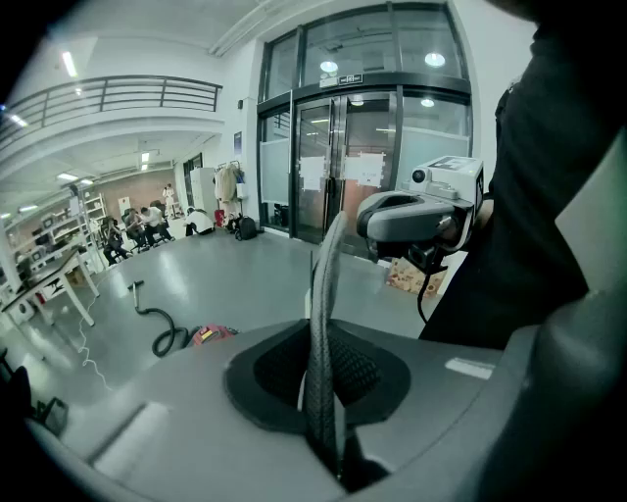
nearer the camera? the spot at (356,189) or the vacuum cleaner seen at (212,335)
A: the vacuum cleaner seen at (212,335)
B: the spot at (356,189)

A

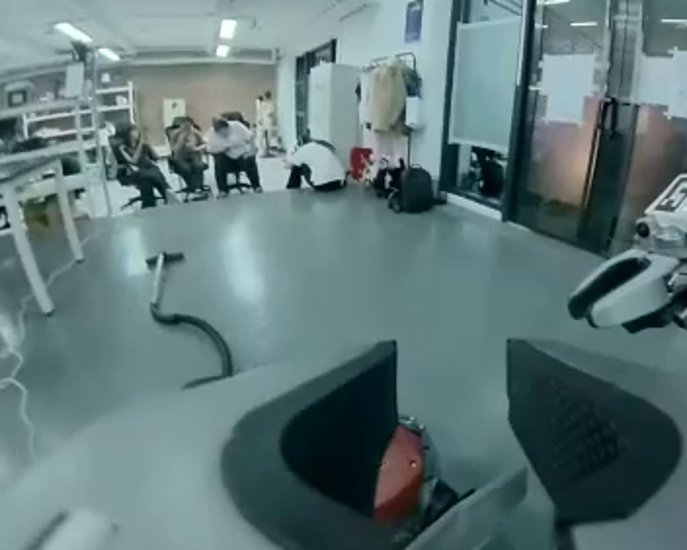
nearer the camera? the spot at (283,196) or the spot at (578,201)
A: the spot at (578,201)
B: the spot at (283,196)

A

